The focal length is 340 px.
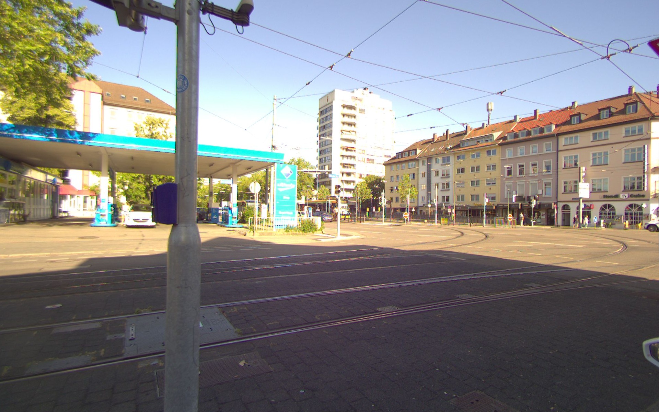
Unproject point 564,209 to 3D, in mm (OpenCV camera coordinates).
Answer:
(38486, 167, 55893)

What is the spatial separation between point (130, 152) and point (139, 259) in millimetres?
16503

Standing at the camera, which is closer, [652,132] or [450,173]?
[652,132]

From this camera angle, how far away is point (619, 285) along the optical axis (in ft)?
21.1

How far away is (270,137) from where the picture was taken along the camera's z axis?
32.4 meters

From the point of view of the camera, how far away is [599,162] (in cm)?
4974

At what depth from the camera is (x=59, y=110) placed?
44355mm

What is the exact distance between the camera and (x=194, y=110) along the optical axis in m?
1.72

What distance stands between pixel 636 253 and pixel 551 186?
51.3 metres

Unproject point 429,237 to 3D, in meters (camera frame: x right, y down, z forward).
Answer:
(5.06, 1.42, 17.52)

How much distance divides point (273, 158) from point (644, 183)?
1997 inches

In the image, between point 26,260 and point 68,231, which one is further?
point 68,231

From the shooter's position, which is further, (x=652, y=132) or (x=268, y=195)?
(x=652, y=132)

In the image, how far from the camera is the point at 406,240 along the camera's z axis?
15.3 m

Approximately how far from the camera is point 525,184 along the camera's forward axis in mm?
59104

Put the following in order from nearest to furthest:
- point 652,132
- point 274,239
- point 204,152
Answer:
point 274,239 < point 204,152 < point 652,132

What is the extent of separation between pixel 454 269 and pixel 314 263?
3.32 m

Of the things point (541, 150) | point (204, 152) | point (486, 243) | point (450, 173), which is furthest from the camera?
point (450, 173)

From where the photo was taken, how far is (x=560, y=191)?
178ft

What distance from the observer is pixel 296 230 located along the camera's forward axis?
19111 millimetres

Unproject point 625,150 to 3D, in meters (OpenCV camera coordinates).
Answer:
(41.04, -7.77, 47.20)

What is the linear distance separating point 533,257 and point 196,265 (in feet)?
31.3

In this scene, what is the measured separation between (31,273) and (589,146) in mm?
63604
